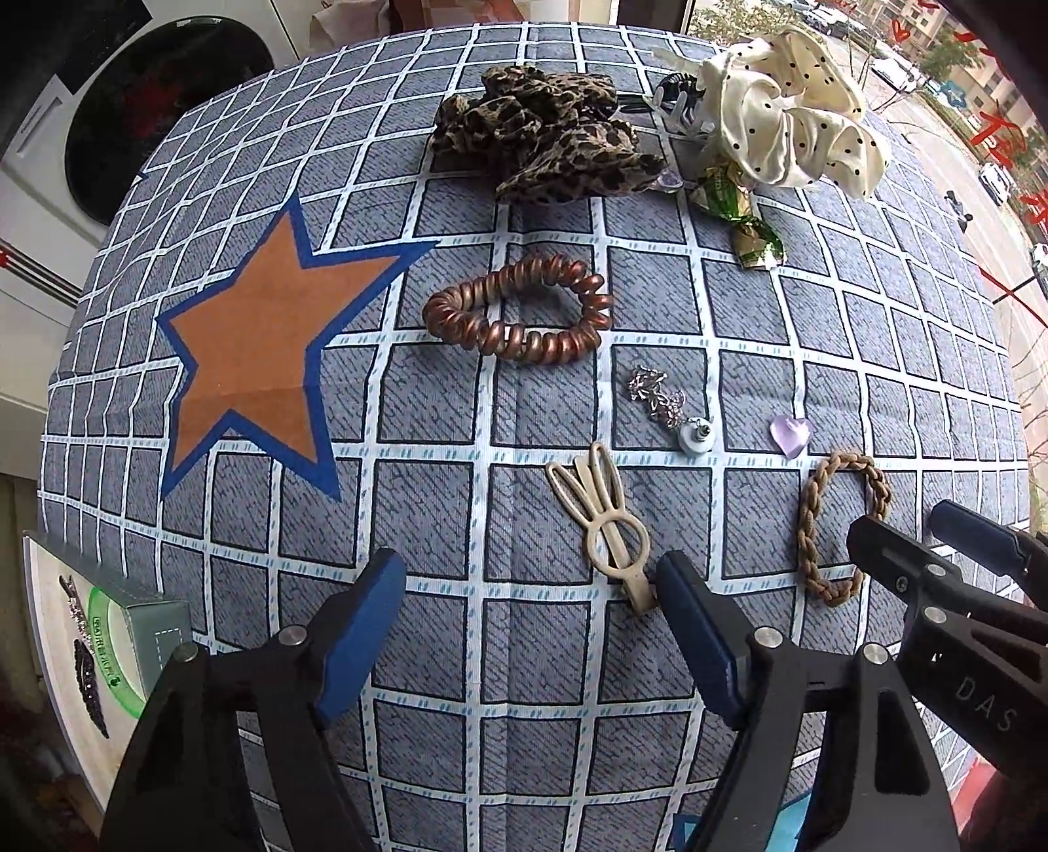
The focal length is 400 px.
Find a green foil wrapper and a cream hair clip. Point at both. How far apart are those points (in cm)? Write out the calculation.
Green foil wrapper: pixel (747, 217), depth ≈ 13.6 cm
Cream hair clip: pixel (606, 525), depth ≈ 12.2 cm
Gap across the image ≈ 14.3 cm
Depth gap = 13.6 − 12.2 = 1.4 cm
Distance = √(gap across the image² + depth gap²) = √(14.3² + 1.4²) = 14.4 cm
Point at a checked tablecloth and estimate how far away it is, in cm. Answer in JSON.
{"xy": [459, 525], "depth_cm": 12.6}
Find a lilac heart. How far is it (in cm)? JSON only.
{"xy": [791, 436], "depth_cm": 12.7}
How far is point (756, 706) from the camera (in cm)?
5.2
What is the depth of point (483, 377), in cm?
13.4
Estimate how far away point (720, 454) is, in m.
0.13
